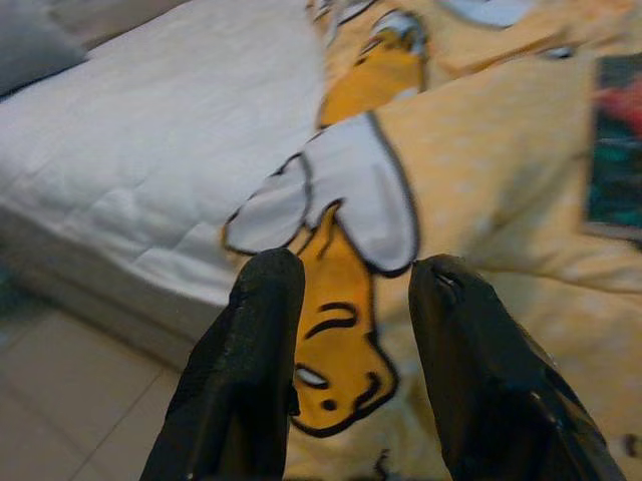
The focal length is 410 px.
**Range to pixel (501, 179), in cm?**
The camera is 27.2 centimeters from pixel (501, 179).

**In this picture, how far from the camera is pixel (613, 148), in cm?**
Close to 30.8 centimeters.

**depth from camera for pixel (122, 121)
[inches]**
The camera is 27.2 inches from pixel (122, 121).

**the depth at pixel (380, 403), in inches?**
Roughly 10.1 inches from the viewpoint.

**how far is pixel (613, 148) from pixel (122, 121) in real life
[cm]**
That's roughly 69.1 centimeters.

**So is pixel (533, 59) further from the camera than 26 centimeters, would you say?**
Yes.

